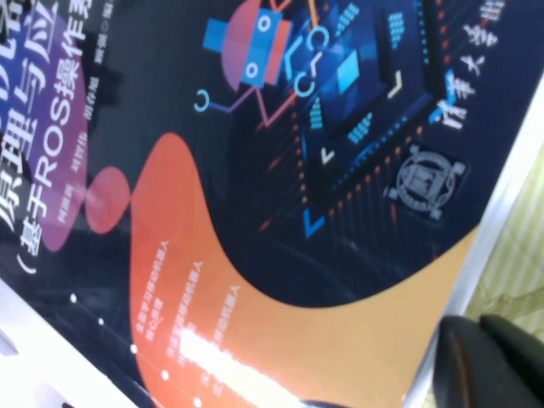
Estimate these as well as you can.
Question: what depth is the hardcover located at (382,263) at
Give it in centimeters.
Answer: 12.5

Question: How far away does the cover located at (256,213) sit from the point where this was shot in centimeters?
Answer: 14.5

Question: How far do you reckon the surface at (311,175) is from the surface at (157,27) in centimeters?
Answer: 7.3

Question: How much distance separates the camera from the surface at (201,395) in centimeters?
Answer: 16.1

